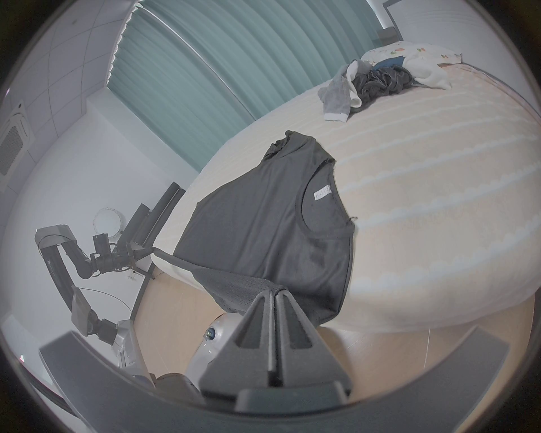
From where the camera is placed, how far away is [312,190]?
270mm

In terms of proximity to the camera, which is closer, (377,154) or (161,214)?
(377,154)

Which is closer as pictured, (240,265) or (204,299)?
(240,265)

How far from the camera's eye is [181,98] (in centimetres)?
144.0

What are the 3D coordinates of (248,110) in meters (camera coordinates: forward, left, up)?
(1.533, 0.269, 1.284)

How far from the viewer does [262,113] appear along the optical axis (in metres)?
1.54

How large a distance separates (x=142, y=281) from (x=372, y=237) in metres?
2.90

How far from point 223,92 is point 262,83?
0.50 m

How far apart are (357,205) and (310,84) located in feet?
5.46

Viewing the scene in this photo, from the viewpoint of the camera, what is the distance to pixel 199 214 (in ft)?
1.85

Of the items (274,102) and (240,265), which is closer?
(240,265)

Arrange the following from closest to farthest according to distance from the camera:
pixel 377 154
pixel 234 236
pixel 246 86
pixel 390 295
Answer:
pixel 390 295 < pixel 377 154 < pixel 234 236 < pixel 246 86

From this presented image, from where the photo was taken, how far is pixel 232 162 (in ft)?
2.44

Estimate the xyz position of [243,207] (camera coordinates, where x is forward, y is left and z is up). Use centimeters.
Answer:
(38.2, 7.2, 2.4)

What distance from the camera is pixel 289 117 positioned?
26.94 inches

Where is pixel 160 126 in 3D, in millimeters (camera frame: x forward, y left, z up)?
(1816, 1821, 1489)

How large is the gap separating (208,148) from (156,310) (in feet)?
7.83

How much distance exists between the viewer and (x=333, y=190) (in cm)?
23.7

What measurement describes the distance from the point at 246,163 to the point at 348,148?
0.42 metres

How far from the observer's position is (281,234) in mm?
241

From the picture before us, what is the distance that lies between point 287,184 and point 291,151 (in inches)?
5.42

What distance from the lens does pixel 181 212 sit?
33.10 inches

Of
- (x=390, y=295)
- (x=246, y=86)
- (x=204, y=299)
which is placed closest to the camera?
(x=390, y=295)
